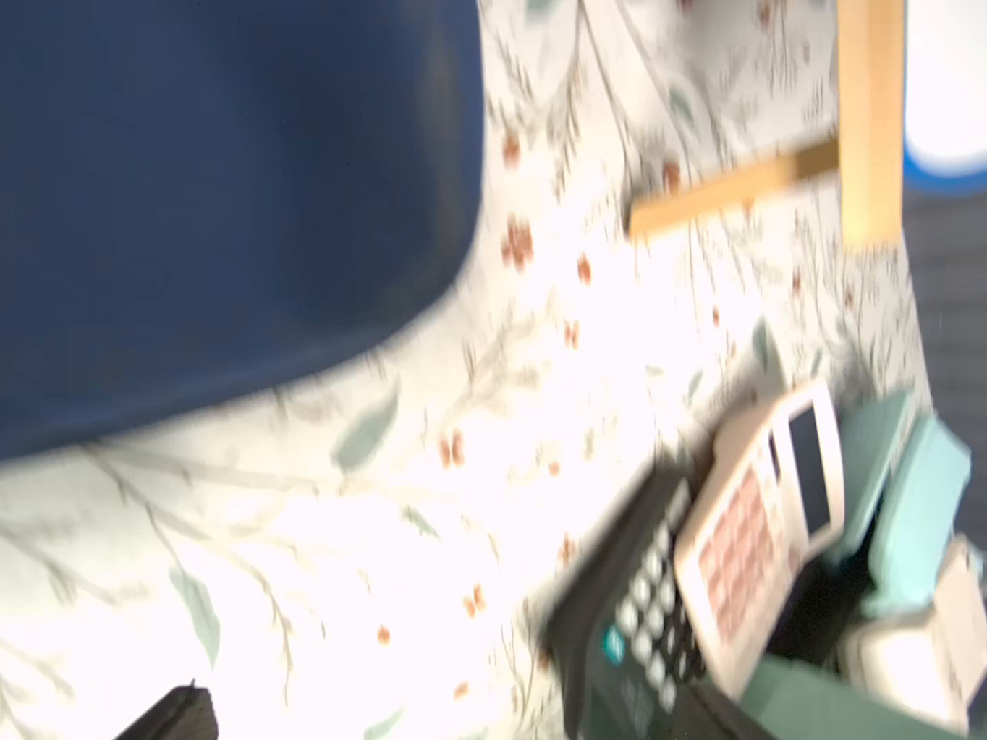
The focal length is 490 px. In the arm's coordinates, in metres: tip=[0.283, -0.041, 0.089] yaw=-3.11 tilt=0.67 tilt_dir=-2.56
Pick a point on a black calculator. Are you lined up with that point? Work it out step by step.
Black calculator: at (621, 643)
Where the gripper would land if it went straight down: (302, 571)
Error right in the picture: about 0.133 m
Error up in the picture: about -0.053 m
Picture right, in the arm's axes = (cos(yaw), sin(yaw)) = (cos(-3.11), sin(-3.11)) = (-1.000, -0.032)
Picture up, in the arm's axes = (-sin(yaw), cos(yaw)) = (0.032, -1.000)
Move = error right * picture right + error up * picture up = 0.133 * (-1.000, -0.032) + (-0.053) * (0.032, -1.000) = (-0.135, 0.049) m
Target = tip + move = (0.283, -0.041) + (-0.135, 0.049) = (0.148, 0.008) m
Length of the move = sqrt((-0.135)^2 + 0.049^2) = 0.144 m
Lined up (within 0.02 m)? 0.144 >= 0.02, so no
